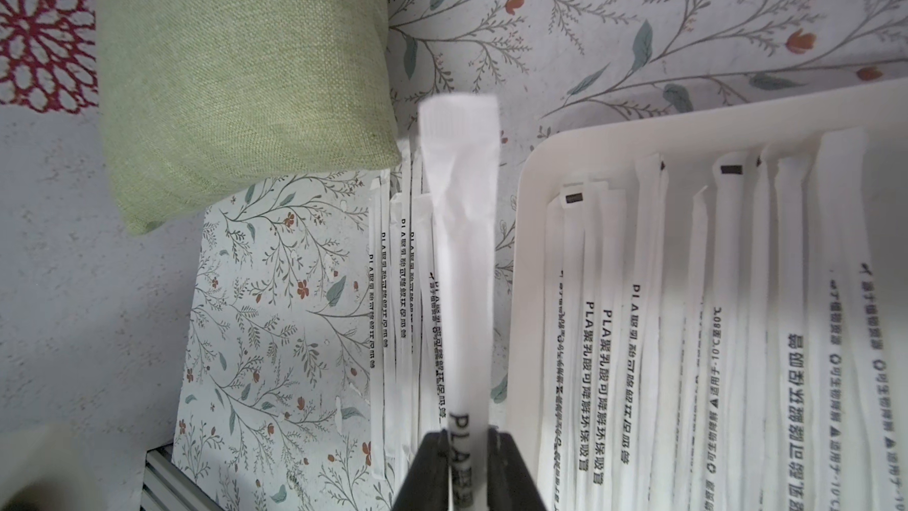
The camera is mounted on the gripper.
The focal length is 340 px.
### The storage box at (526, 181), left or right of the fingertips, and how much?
Approximately 1.4 inches right.

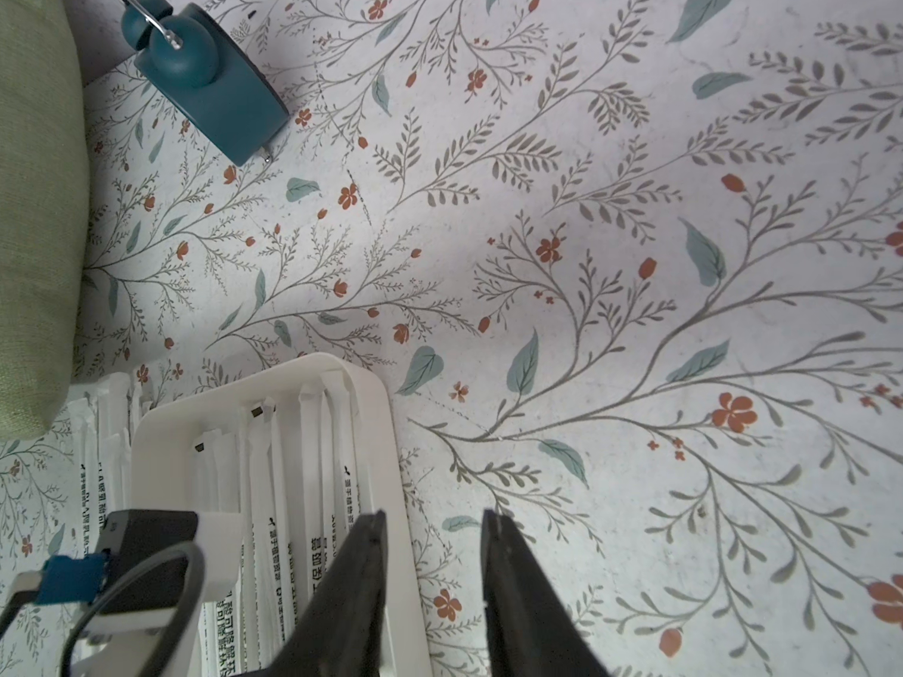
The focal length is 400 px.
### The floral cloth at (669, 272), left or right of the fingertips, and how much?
Approximately 4.4 inches right.

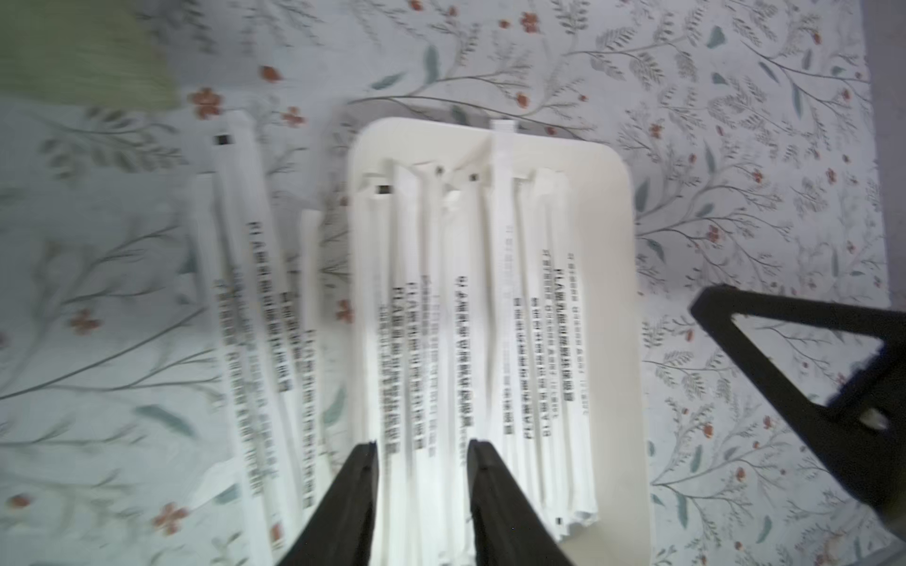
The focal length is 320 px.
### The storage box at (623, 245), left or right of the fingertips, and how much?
Approximately 5.0 inches right.

